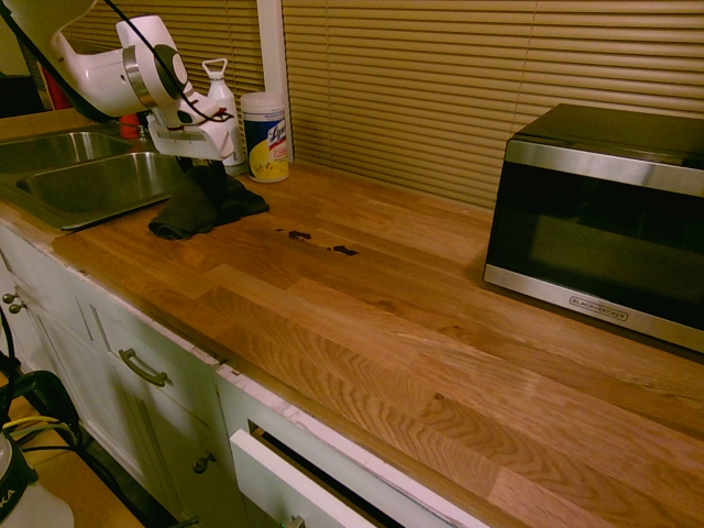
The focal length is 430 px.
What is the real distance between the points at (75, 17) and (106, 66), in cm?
15.9
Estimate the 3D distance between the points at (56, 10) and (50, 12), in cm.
1.0
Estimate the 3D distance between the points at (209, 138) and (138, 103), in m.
0.133
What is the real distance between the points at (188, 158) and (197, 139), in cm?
10.4
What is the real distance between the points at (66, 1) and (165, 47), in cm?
21.3
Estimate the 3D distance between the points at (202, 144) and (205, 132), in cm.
4.2
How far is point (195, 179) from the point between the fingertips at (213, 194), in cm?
5.0
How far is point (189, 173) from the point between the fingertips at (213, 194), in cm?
6.5
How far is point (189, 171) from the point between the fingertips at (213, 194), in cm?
6.8
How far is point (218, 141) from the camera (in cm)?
81.3
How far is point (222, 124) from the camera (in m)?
0.819
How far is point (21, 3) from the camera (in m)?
0.493
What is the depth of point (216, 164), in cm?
86.4
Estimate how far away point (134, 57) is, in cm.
67.0
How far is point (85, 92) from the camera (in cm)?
66.7
